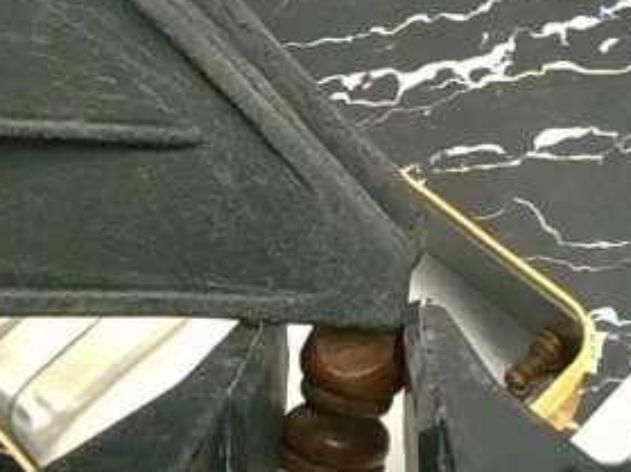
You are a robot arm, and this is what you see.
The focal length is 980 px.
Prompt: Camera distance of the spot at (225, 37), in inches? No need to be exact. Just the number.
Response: 5

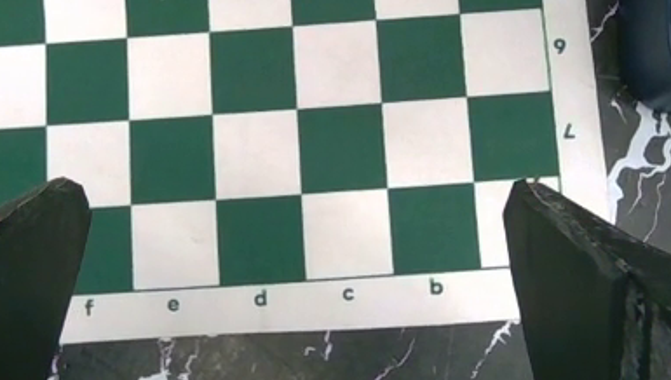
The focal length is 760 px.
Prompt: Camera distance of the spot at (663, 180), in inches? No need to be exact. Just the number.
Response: 13

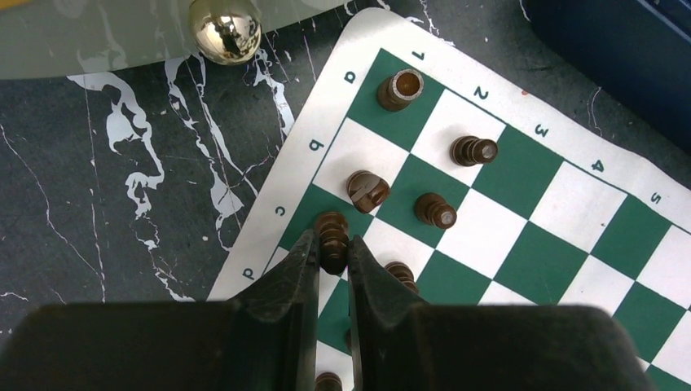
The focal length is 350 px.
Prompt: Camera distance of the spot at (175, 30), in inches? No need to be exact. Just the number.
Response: 5

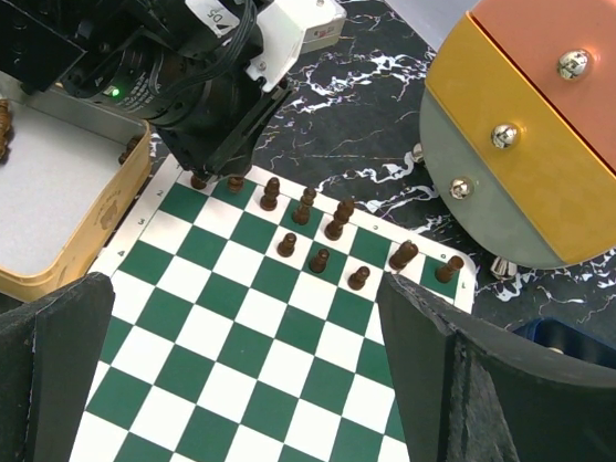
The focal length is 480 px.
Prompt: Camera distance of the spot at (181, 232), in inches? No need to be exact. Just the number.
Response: 17

